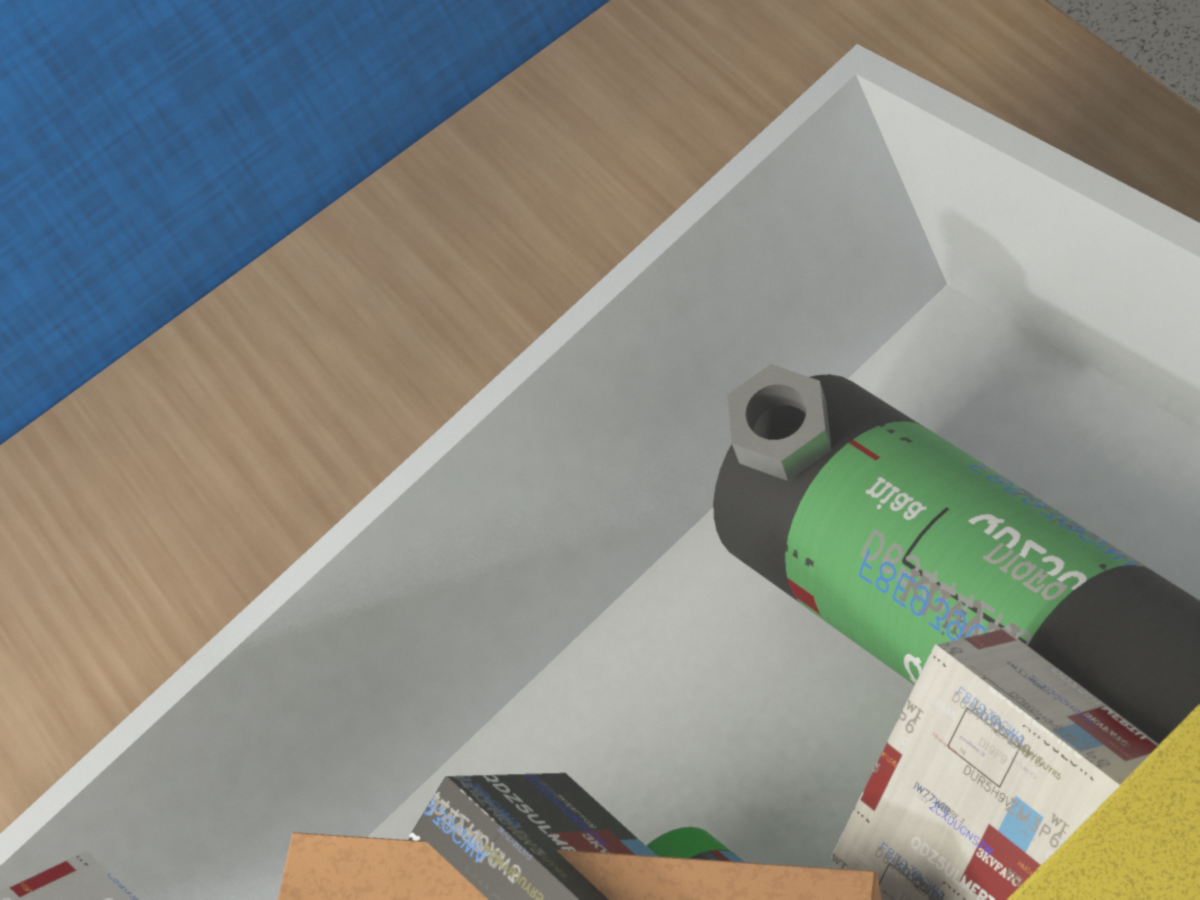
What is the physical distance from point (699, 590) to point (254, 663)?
18.0 centimetres

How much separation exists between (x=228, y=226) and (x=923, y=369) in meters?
0.342

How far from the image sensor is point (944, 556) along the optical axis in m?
1.057

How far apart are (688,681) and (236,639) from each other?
0.172m

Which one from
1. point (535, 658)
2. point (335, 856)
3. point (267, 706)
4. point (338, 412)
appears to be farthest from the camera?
point (338, 412)

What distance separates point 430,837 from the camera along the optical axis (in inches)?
39.24

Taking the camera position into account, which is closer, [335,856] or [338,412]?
[335,856]

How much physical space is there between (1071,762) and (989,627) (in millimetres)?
89

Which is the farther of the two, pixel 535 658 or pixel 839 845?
pixel 535 658

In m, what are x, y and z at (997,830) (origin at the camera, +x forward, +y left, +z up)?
(0.977, -0.121, -0.116)

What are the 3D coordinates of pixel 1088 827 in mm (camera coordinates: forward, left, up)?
(922, -140, -108)

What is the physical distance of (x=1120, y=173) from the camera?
1245 mm

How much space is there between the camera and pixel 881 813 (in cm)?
100.4

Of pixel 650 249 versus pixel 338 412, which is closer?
pixel 650 249

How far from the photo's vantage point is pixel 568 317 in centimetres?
113.1

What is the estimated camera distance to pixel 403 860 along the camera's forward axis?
0.995m

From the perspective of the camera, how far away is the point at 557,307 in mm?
1313

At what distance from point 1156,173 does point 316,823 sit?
15.99 inches

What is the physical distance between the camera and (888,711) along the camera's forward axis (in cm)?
112.1

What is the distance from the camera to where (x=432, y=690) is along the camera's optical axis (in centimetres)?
115.9

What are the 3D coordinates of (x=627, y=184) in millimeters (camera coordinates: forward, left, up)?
(1344, -12, 111)

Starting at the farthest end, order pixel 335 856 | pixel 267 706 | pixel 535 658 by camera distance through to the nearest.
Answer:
1. pixel 535 658
2. pixel 267 706
3. pixel 335 856

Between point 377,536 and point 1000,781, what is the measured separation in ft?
0.818
